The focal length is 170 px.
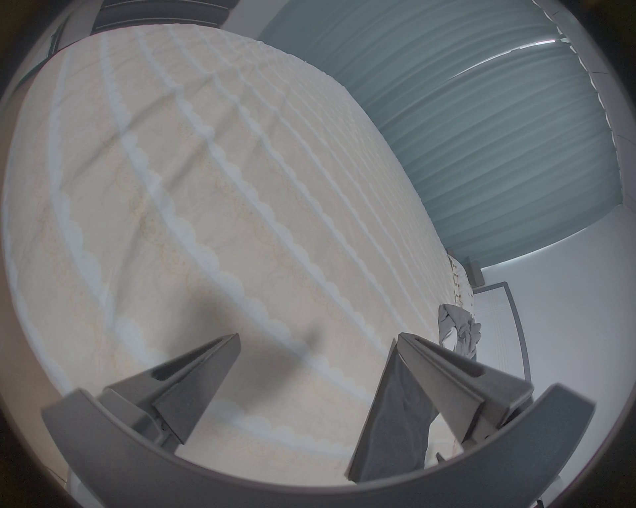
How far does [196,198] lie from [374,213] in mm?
326

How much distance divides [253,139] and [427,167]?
4.854 feet

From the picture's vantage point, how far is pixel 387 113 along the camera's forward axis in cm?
105.3

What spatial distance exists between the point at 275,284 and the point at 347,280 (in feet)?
0.347

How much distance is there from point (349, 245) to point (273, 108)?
0.266 metres

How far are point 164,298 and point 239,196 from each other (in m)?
0.110

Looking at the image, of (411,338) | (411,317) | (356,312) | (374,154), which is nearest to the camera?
(411,338)

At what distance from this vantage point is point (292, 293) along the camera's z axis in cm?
16.2

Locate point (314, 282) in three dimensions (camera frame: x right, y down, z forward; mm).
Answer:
(-3, 30, 185)

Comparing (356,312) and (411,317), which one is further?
(411,317)

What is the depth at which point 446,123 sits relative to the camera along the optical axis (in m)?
0.885

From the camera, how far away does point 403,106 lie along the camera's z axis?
3.170 ft

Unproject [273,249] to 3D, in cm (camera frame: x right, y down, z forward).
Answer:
(-4.2, -0.5, 16.3)

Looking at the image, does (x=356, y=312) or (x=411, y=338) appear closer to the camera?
(x=411, y=338)

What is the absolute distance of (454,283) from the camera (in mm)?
995

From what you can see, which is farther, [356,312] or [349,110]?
[349,110]

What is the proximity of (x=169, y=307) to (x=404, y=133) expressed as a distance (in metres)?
1.608

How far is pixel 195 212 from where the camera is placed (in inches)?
4.78

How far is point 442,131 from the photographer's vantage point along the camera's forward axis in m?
0.935

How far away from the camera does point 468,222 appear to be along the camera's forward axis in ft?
3.946

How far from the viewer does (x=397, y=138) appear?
1.130 m

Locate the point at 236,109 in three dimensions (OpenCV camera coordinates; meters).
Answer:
(-0.109, -0.195, 0.175)

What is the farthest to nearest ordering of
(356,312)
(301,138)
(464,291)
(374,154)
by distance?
1. (464,291)
2. (374,154)
3. (301,138)
4. (356,312)
